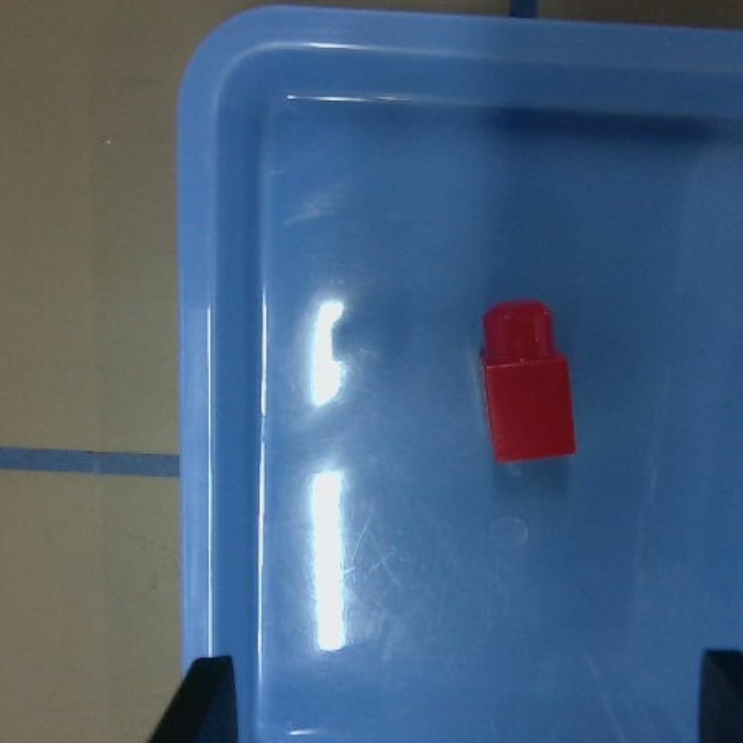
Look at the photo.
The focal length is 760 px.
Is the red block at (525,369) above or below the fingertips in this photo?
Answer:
above
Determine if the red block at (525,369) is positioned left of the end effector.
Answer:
no
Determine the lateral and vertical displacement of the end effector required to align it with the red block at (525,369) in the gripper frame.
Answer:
3.0 cm right, then 5.5 cm up
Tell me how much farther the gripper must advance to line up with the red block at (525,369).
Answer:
approx. 11.8 cm
